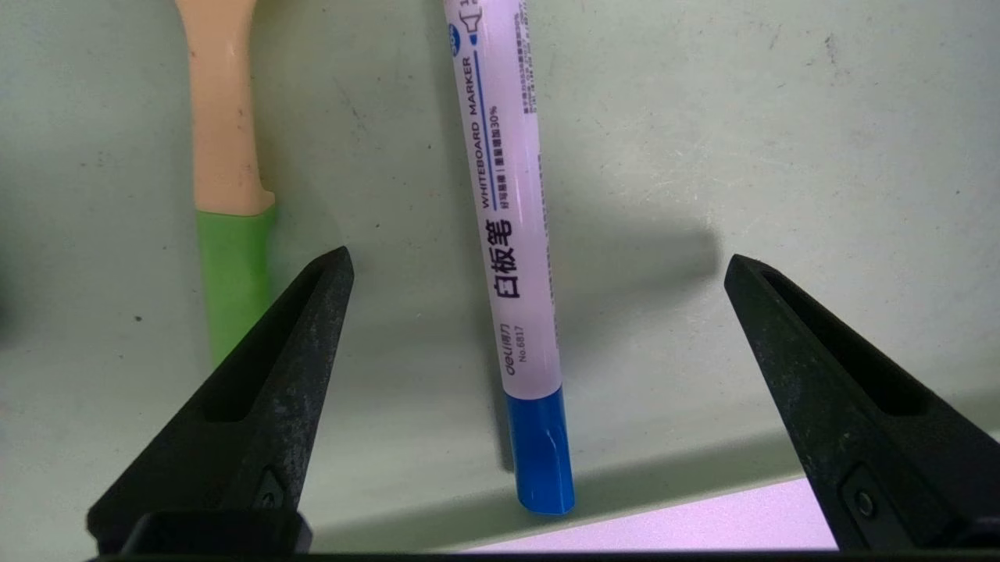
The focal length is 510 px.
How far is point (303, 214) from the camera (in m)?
0.123
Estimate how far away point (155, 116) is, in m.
0.114
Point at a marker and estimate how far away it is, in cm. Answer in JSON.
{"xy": [487, 22], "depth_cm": 9.7}
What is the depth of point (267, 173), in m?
0.119
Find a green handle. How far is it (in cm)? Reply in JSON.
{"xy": [230, 235], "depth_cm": 11.0}
